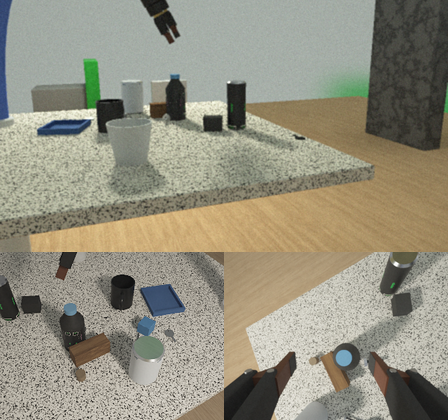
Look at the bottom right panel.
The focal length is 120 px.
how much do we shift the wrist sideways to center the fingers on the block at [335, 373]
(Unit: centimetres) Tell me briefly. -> Something like 0.6 cm right.
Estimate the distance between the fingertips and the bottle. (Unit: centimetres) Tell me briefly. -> approx 10.3 cm
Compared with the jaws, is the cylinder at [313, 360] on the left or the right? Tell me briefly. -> Left.
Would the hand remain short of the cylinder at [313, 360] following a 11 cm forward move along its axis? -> yes
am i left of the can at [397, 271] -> yes
